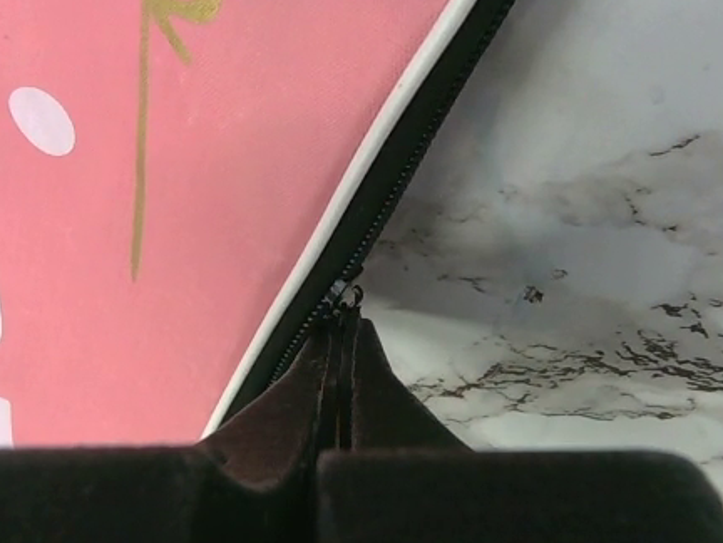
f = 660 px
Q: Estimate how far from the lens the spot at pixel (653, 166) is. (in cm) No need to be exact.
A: 11
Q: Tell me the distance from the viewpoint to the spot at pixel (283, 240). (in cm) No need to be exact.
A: 13
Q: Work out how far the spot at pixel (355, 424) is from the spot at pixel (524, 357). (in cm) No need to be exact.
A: 7
